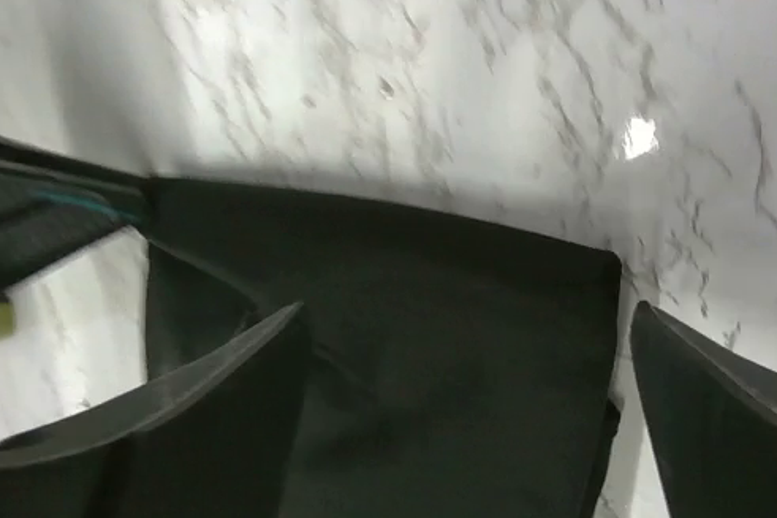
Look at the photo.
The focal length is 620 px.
(1) Are my fingertips within 4 centimetres of the black cloth near (451, 445)?
Solution: No
